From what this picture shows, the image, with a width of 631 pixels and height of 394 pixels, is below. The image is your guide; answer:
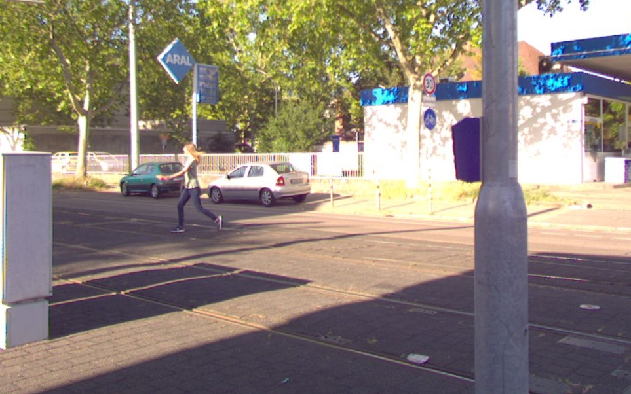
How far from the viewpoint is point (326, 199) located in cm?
2285

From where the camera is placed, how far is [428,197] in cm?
2058

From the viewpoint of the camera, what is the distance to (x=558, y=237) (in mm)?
12196

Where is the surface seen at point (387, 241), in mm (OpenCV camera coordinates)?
(1159, 695, 10562)

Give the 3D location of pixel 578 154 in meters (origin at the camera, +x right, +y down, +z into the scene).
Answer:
(9.17, -1.46, 22.57)

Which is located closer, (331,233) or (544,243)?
(544,243)

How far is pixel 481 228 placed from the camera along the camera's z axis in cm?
1451

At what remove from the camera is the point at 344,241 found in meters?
10.8

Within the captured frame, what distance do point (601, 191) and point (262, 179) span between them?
36.2 feet

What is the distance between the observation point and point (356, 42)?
24.8 meters

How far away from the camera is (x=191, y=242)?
10.8 m

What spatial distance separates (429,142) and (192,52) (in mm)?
13072

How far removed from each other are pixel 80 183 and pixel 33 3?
845 centimetres

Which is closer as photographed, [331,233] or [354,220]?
[331,233]

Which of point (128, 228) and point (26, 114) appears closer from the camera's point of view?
point (128, 228)

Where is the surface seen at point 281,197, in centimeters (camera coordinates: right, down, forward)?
(-109, 0, 2108)

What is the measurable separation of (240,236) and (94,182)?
22.1 m

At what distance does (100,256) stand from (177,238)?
2224 mm

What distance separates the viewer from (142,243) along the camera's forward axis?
414 inches

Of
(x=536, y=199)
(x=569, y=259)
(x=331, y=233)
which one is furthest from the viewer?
(x=536, y=199)

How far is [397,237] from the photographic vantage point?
11.2m

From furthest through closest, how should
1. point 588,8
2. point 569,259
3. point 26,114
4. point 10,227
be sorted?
point 26,114
point 588,8
point 569,259
point 10,227

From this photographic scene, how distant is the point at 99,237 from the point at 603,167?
1930 centimetres
